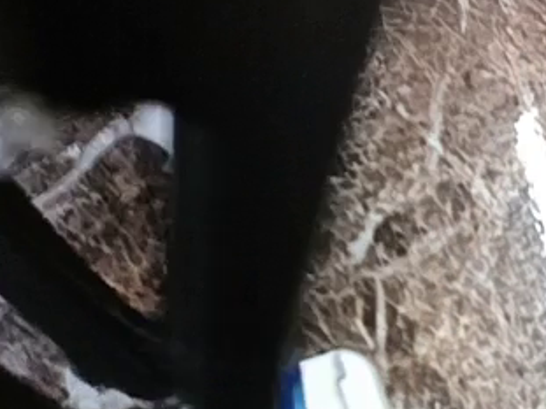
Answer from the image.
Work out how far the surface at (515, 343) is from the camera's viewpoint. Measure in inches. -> It's 4.2 in away.
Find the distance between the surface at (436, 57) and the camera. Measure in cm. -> The camera is 13.0 cm from the surface at (436, 57).
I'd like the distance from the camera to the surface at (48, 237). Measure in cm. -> Somewhere near 8.4 cm.
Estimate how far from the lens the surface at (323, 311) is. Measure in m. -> Close to 0.117 m.
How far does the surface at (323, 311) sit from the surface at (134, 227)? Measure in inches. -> Somewhere around 1.8 in.
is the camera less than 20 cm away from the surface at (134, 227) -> Yes.
